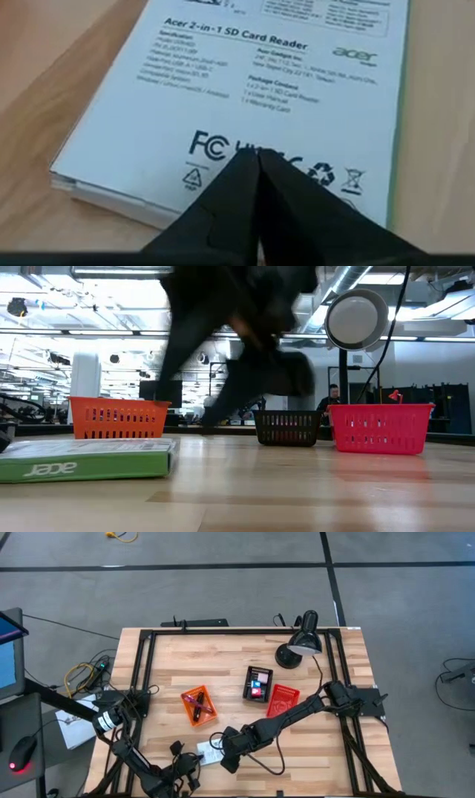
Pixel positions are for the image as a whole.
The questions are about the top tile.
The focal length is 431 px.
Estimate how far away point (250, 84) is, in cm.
12.7
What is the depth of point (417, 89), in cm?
12.8
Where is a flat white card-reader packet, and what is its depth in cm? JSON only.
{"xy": [258, 53], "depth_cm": 13.3}
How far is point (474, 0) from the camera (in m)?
0.147
